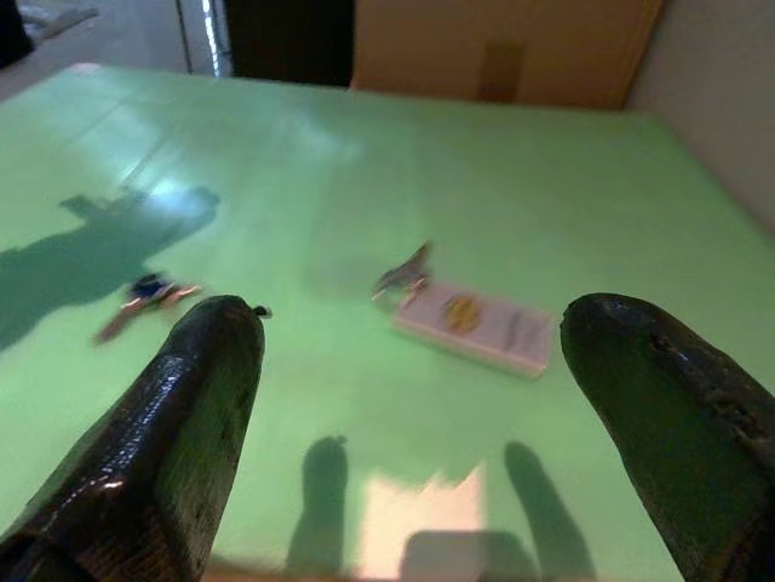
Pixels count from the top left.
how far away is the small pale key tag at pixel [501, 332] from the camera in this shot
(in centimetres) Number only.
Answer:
26.8
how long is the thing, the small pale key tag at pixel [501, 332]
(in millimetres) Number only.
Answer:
84
